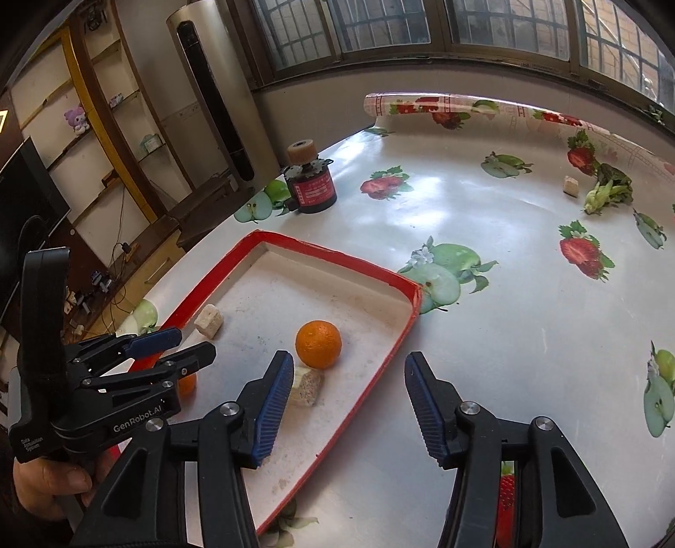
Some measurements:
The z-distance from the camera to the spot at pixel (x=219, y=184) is five feet.
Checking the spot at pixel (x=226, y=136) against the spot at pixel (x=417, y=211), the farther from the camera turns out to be the spot at pixel (x=226, y=136).
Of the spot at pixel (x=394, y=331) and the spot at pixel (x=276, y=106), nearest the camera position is the spot at pixel (x=394, y=331).
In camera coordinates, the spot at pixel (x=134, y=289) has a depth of four feet.
